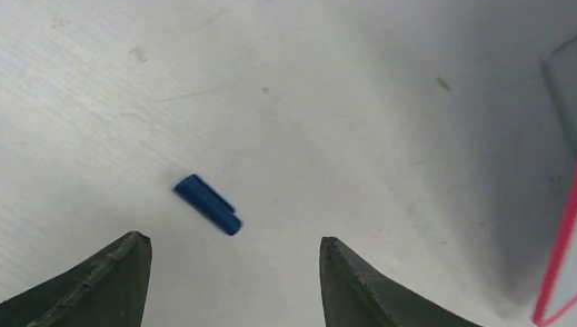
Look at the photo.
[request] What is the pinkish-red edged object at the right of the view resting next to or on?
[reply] It is next to a grey, rounded-cornered shape that is also cut off by the right edge of the view.
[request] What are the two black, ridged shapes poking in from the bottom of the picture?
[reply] They are the fingers of your own gripper.
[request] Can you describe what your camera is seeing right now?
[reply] A pale, slightly scuffed surface fills most of the view, with a small dark blue item lying near the middle. The dark tips of your gripper reach in from the bottom edge. At the right edge, part of a pinkish-red and white object and a grey shape are only partly in view.
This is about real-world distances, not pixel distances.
[request] distance between pixel 33,29 and pixel 242,253?
[reply] I'd say 159 mm.
